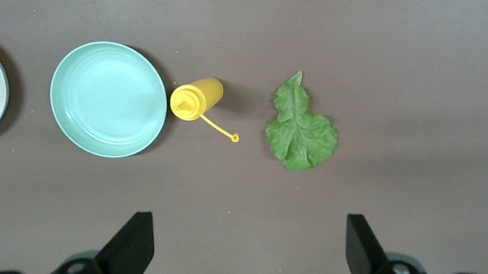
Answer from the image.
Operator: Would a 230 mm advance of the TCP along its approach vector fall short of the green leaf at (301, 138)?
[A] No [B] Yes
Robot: [B] Yes
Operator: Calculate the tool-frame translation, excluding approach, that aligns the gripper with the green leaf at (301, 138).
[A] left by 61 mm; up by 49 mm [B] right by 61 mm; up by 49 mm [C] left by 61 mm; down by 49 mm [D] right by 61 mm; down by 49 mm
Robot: [D] right by 61 mm; down by 49 mm
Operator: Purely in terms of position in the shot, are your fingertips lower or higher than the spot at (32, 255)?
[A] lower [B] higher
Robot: [B] higher
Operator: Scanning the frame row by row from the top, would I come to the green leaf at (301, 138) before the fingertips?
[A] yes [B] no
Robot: [A] yes
